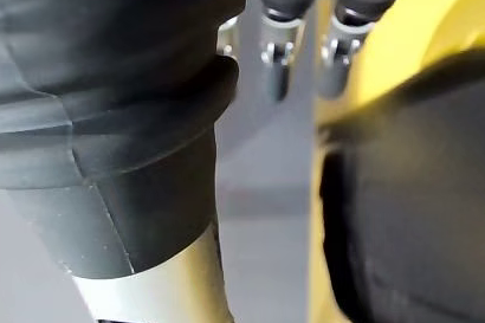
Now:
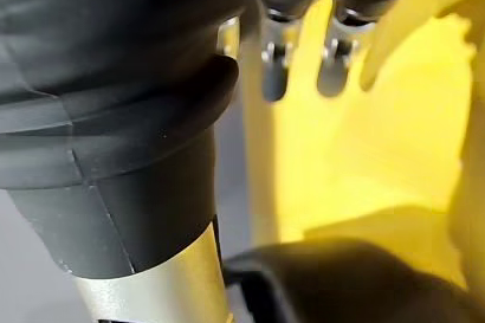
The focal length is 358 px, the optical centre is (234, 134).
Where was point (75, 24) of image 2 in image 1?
on the gripper
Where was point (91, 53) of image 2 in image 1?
on the gripper
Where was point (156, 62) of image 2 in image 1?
on the gripper
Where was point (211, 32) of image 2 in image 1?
on the gripper
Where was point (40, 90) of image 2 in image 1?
on the gripper
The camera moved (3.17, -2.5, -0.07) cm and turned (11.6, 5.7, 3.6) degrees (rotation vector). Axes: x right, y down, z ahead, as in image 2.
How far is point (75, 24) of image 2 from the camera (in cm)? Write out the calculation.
Same point in image 1: it moves with the camera, so can't triangulate
Depth by eye ≈ 5.1 cm
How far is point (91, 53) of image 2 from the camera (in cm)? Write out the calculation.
Same point in image 1: it moves with the camera, so can't triangulate
Depth by eye ≈ 5.3 cm
